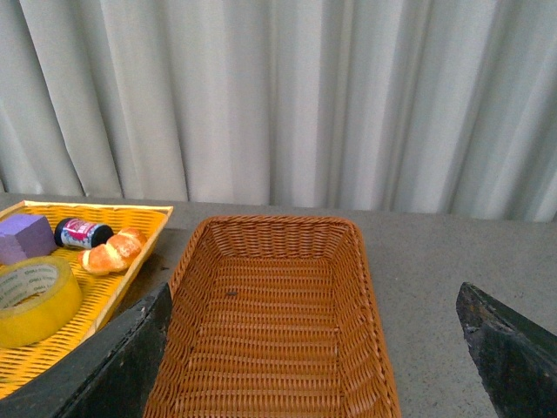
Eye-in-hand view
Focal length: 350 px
**Find the gripper displacement, left-right and up-down in the camera view, that aligns it with the yellow basket at (22, 363).**
left: 0.299m / down: 0.272m

**How much up-down offset separates the brown basket at (275, 333) from the TCP's approach line in the tool frame?**
down: 0.266m

**Distance of the tape from the gripper fingertips?**
roughly 0.433m

**How far is the brown basket at (275, 333) displaced sideways from the gripper fingers?**
left: 0.013m

